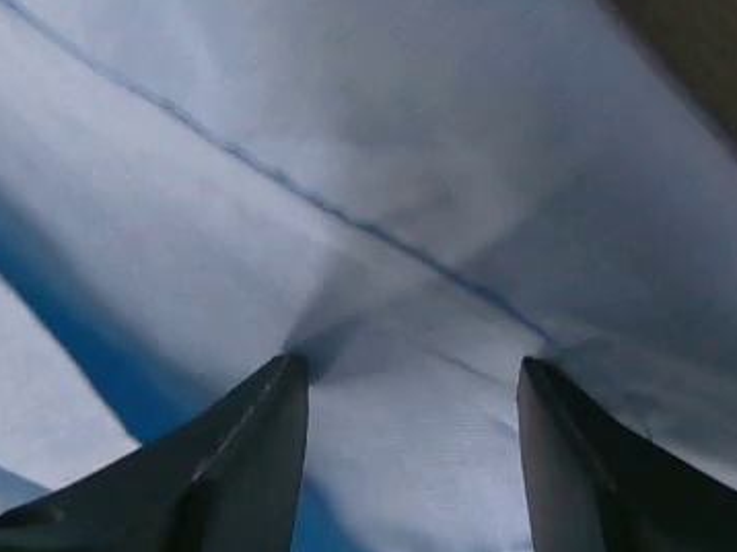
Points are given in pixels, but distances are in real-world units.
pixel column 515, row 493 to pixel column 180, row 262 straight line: 0.08 m
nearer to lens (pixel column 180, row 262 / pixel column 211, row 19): pixel column 211, row 19
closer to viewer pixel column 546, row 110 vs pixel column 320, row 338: pixel column 546, row 110
